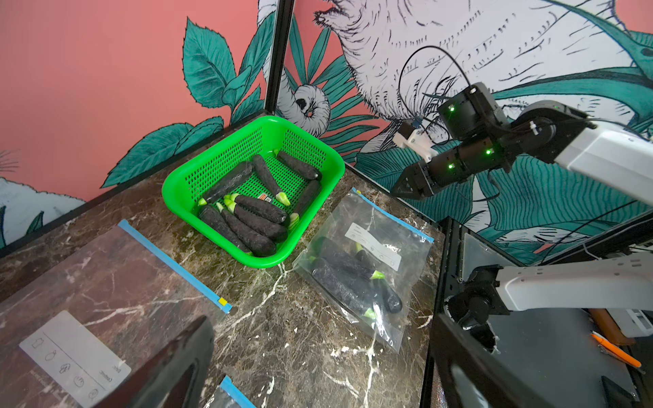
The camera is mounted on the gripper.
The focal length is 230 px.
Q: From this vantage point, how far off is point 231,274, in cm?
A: 45.1 cm
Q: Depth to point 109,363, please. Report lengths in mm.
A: 328 mm
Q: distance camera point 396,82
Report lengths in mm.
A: 630 mm
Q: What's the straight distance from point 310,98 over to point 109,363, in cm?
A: 76.8 cm
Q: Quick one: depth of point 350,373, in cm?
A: 41.1 cm
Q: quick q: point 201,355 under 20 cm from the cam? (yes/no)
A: Yes
